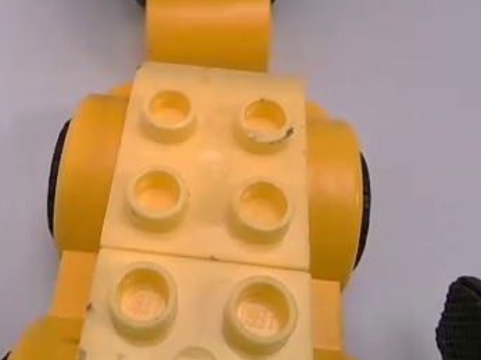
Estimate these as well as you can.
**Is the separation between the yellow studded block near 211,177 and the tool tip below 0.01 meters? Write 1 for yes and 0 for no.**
0

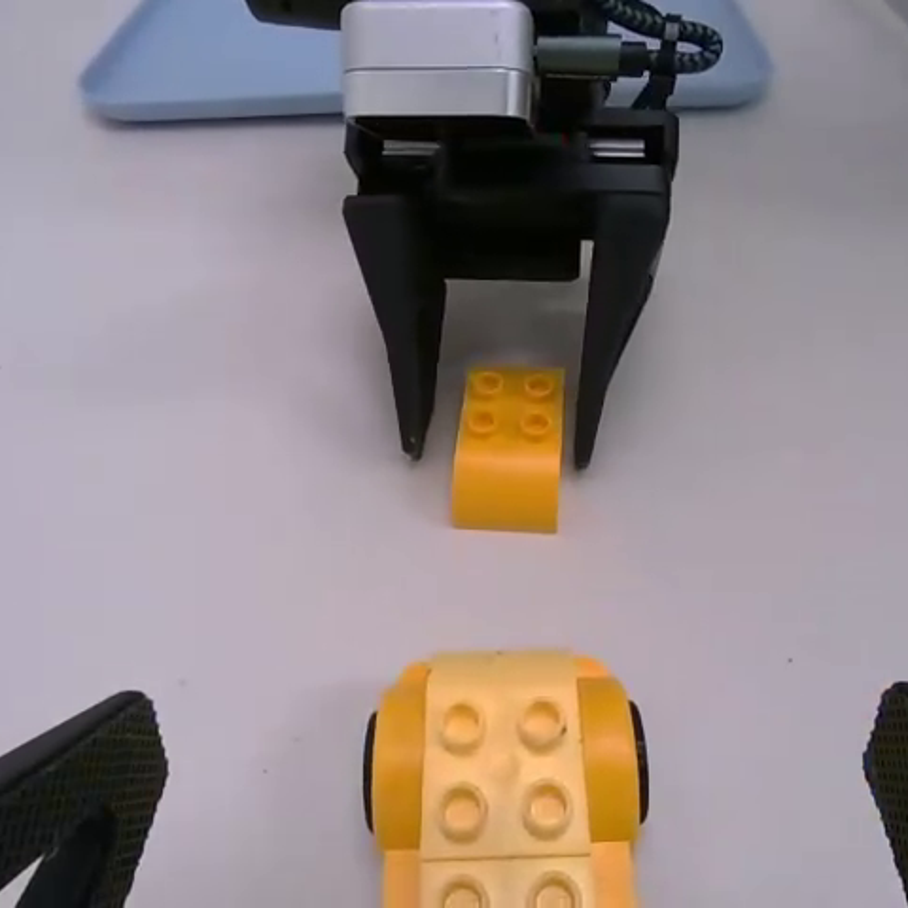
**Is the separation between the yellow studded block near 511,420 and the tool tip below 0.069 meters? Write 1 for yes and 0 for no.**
0

